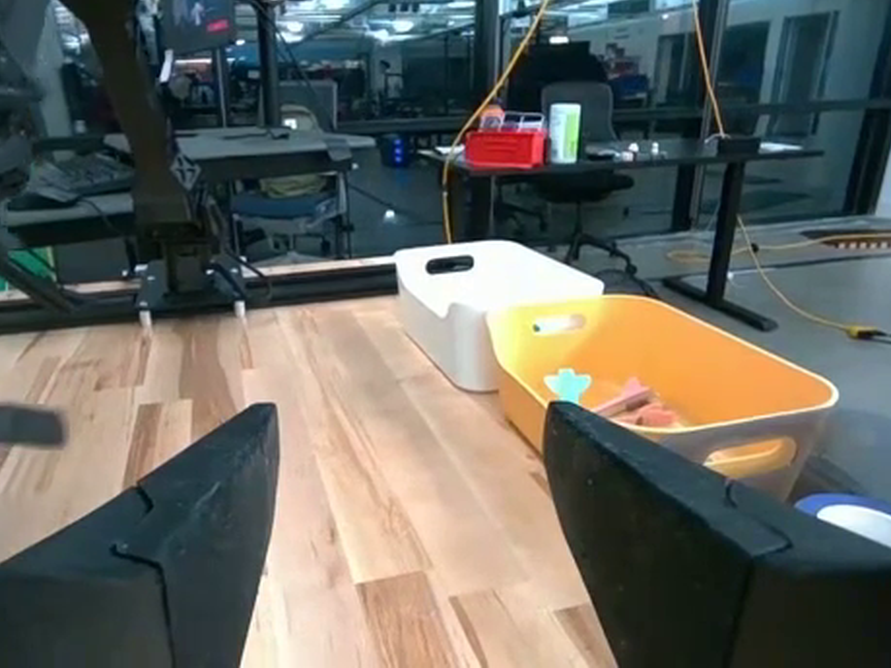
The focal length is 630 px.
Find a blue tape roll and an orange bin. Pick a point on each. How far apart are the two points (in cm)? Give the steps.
Blue tape roll: at (857, 501), depth ≈ 29.3 cm
Orange bin: at (761, 443), depth ≈ 33.1 cm
Difference in the image plane ≈ 2.9 cm
Depth difference = 33.1 - 29.3 = 3.8 cm
Total distance = √(difference in the image plane² + depth difference²) = √(2.9² + 3.8²) = 4.8 cm
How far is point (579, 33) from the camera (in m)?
3.710
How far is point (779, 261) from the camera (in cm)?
376.3
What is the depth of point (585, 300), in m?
0.506
